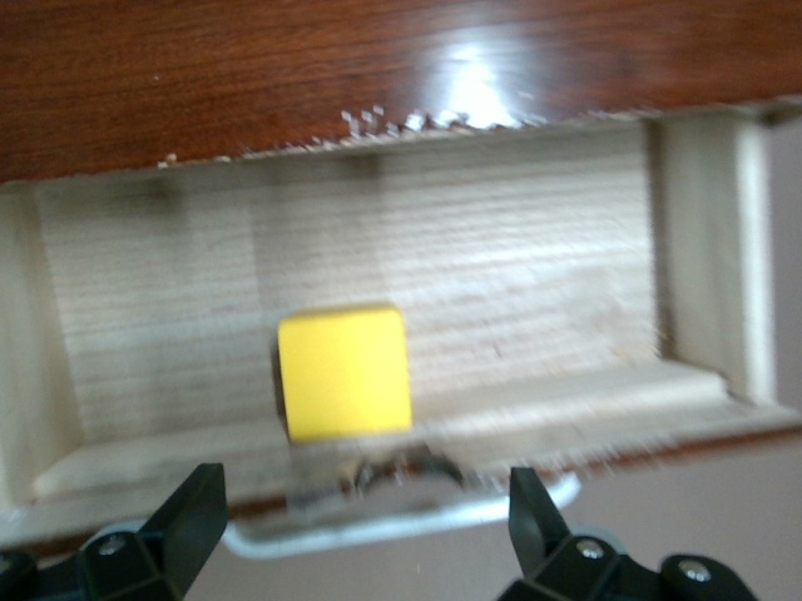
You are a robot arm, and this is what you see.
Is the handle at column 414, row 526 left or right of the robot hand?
Right

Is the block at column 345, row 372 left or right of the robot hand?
Left

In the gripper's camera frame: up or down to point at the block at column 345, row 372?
Up

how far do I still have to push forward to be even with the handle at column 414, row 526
Roughly 5.0 centimetres

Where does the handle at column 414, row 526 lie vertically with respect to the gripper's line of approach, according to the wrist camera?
Down: 4.8 centimetres

